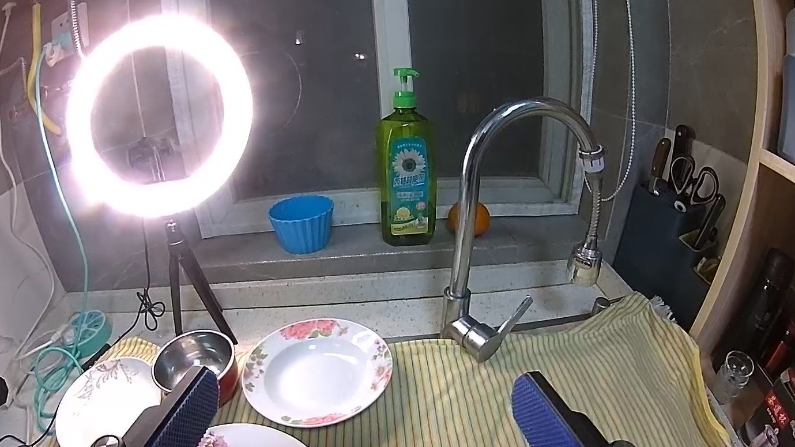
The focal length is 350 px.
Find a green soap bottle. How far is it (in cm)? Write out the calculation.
Pixel: (403, 135)
Opposite edges: (378, 158), (433, 155)
Span in pixels = sqrt((433 - 378)^2 + (158 - 155)^2) = 55 px
Actual span: about 8.3 cm
Distance = focal length * actual span / span in pixels = 350 * 8.3 / 55 = 52.8 cm
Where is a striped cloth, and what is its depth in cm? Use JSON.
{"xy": [441, 438], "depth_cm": 33.9}
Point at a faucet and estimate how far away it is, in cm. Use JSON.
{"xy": [480, 338], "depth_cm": 41.0}
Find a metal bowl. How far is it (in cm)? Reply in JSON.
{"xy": [208, 349], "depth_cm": 42.1}
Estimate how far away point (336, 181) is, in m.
0.65
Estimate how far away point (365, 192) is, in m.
0.65
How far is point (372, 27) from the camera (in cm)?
49.9
